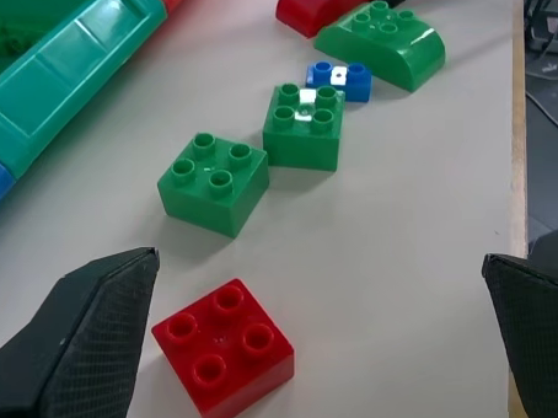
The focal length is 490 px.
What depth does the camera see the surface at (452, 52) at?
roughly 26.9 cm

Can you see the red square block? Return a boolean.
true

